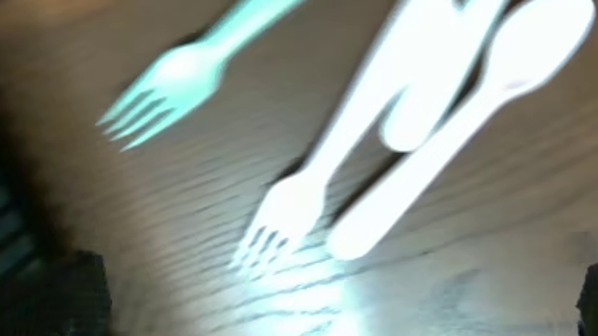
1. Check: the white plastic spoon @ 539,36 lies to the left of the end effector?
no
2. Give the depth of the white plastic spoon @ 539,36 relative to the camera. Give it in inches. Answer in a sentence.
That's 9 in.
